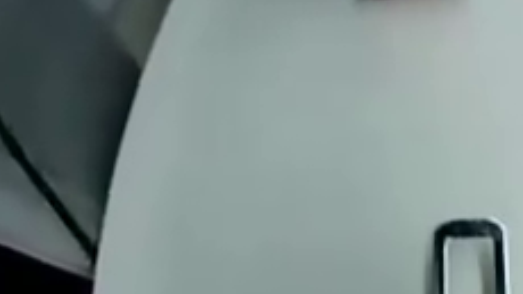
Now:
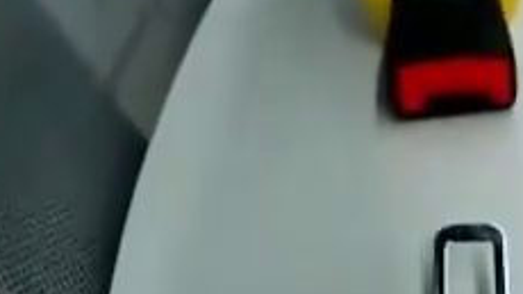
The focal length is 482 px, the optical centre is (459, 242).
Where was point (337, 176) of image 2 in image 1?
[323, 44]
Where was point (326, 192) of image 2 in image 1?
[313, 56]
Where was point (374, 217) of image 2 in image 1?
[354, 70]
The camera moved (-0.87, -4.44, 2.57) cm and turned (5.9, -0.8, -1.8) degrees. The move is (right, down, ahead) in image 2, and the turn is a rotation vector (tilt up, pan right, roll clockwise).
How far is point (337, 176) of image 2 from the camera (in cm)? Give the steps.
Match in image 1: (323, 44)
Lens distortion: too large to triangulate
Depth by eye ~ 18.1 cm
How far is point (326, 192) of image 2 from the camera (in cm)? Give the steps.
Match in image 1: (313, 56)
Lens distortion: too large to triangulate
Depth by eye ~ 17.8 cm
